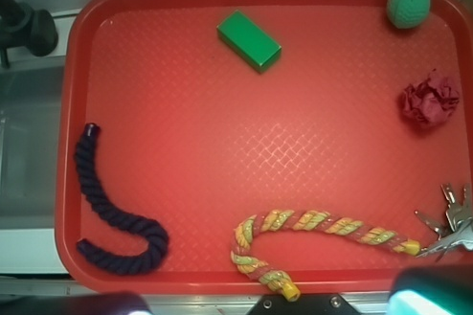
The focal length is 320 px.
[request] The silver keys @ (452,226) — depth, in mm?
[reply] About 291 mm from the camera.
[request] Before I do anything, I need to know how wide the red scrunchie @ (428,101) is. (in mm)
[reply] Just about 57 mm.
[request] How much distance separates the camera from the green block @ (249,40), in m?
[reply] Roughly 0.30 m from the viewpoint.
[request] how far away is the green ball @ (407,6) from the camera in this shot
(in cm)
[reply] Looks like 29 cm.
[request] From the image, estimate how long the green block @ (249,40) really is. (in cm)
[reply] Best guess, 6 cm.
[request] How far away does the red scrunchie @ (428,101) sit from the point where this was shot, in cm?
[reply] Maybe 29 cm.
